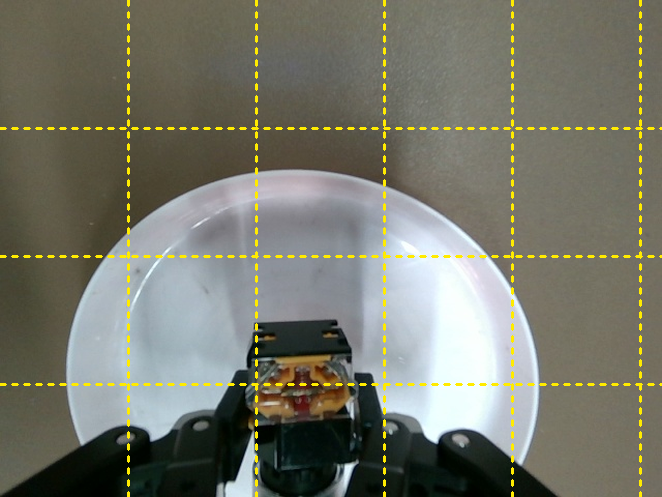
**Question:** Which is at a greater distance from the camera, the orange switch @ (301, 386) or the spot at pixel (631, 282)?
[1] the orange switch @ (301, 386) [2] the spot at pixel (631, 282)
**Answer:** [2] the spot at pixel (631, 282)

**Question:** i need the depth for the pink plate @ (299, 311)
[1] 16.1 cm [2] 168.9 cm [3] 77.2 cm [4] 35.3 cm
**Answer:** [1] 16.1 cm

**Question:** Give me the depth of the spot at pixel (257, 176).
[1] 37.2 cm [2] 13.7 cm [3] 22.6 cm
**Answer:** [2] 13.7 cm

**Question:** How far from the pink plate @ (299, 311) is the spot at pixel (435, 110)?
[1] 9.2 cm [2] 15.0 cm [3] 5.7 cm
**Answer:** [1] 9.2 cm

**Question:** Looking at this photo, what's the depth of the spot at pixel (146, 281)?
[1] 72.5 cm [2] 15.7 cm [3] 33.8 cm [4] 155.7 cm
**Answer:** [2] 15.7 cm

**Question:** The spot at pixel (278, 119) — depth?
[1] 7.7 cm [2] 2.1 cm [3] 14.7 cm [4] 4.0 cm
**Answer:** [3] 14.7 cm

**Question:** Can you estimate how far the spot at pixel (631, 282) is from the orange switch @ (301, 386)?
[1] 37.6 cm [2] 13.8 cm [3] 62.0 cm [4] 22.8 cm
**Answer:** [2] 13.8 cm

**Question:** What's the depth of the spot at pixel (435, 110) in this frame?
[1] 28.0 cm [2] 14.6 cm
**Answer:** [2] 14.6 cm

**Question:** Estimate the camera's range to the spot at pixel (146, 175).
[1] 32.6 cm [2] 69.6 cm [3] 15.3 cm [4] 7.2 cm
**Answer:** [3] 15.3 cm

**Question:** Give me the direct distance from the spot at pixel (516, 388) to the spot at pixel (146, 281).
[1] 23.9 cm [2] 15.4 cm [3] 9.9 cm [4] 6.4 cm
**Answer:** [2] 15.4 cm

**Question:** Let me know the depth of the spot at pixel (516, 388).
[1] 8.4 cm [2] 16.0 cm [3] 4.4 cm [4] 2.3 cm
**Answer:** [2] 16.0 cm

